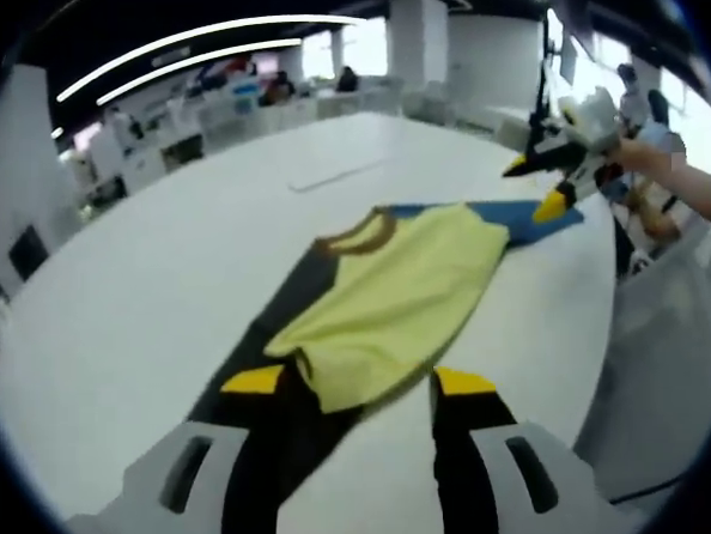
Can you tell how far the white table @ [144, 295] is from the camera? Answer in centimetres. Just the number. 28.9
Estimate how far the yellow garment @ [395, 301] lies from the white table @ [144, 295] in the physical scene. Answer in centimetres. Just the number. 36.6
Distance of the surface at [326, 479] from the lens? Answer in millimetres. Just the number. 144
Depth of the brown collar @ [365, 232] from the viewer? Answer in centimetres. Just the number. 36.2
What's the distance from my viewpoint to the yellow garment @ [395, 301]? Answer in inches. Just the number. 10.4
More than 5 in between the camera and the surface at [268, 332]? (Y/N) Y
